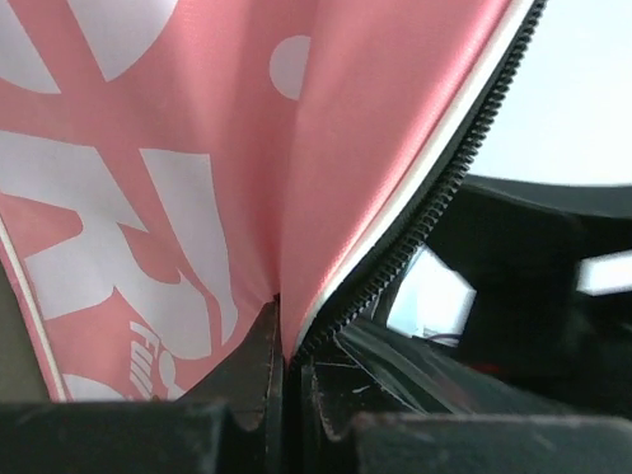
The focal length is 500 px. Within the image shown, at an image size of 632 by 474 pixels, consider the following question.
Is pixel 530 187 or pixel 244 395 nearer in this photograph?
pixel 244 395

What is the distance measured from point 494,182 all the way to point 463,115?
4.00 inches

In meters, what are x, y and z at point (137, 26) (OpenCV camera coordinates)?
(-0.061, -0.072, 0.167)

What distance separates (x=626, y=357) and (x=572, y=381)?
0.018 m

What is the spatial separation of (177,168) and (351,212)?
106mm

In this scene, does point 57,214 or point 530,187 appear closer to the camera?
point 530,187

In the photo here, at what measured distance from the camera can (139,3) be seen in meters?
0.164

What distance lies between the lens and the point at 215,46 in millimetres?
168

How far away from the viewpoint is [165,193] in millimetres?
190

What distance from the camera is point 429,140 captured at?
95mm

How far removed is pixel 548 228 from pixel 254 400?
0.465 ft

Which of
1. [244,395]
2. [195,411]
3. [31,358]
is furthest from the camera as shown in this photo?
[31,358]

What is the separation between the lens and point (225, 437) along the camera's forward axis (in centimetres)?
3.7

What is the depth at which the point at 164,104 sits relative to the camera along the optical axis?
17.8 cm

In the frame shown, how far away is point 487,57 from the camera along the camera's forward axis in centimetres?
8.9

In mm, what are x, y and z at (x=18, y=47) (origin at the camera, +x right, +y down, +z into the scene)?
(-108, -69, 176)

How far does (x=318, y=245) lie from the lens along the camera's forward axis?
0.104 metres

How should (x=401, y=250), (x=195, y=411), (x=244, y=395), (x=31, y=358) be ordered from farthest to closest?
1. (x=31, y=358)
2. (x=401, y=250)
3. (x=244, y=395)
4. (x=195, y=411)

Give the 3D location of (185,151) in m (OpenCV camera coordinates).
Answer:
(-0.049, -0.031, 0.183)

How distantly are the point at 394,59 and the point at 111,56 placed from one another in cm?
11.7

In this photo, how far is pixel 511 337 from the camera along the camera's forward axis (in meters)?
0.188

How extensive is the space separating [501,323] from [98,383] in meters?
0.184

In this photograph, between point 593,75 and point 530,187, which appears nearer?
point 530,187
